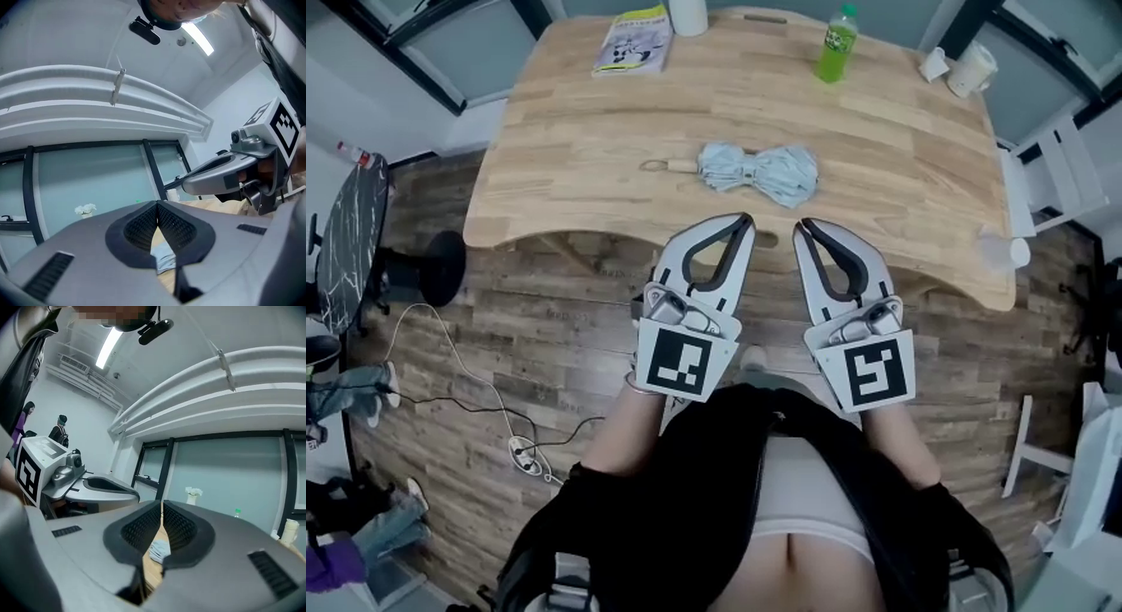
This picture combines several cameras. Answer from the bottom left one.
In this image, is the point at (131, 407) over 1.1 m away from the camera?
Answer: Yes.
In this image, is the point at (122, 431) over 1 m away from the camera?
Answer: Yes.
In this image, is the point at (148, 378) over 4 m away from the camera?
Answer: No.
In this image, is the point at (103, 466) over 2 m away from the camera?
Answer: Yes.
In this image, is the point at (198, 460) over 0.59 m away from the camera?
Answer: Yes.
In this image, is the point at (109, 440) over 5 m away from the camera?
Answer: No.
